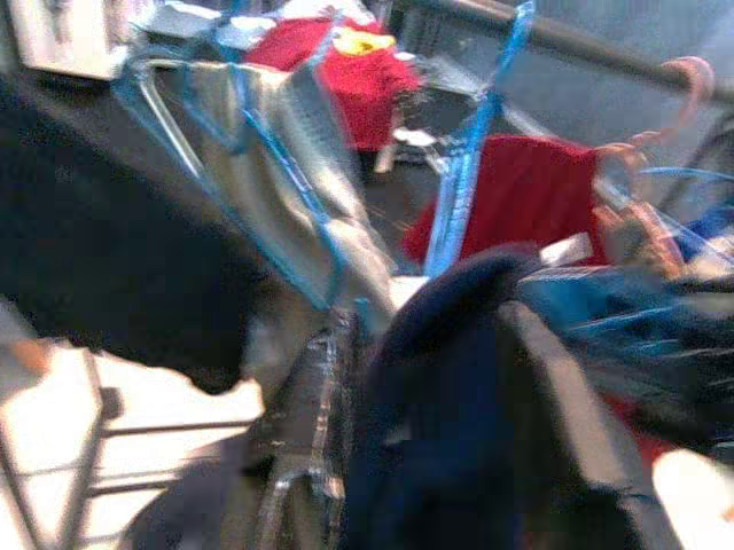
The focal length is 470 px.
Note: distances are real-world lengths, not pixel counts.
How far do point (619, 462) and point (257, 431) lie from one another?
0.167 feet

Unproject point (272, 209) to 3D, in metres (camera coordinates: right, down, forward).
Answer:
(-0.066, -0.042, 0.309)

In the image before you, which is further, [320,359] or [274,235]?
[274,235]

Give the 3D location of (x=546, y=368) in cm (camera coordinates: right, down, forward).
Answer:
(2.9, 1.6, 7.6)

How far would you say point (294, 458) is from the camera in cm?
6.4

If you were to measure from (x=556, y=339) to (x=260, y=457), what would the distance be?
5.4 cm

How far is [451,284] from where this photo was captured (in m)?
0.128

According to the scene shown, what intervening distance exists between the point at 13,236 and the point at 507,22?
1.159ft

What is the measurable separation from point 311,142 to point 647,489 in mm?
274

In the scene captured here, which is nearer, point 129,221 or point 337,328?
point 337,328

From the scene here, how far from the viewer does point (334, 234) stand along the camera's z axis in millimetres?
293

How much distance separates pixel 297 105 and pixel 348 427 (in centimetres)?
25.9

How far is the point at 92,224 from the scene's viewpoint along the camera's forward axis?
27.0cm

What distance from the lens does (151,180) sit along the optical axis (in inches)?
10.30

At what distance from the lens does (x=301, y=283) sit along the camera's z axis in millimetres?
311

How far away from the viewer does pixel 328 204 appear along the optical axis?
0.976 feet

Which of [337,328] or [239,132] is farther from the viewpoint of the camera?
[239,132]

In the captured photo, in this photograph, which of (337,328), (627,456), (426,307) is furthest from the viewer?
(426,307)

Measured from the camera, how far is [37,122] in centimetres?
24.9

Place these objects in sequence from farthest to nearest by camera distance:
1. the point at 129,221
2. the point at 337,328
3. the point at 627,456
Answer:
the point at 129,221 → the point at 337,328 → the point at 627,456

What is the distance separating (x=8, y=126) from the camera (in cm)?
24.9

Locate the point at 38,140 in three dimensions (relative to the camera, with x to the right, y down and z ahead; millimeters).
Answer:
(-181, -72, 251)

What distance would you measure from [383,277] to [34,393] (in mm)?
809
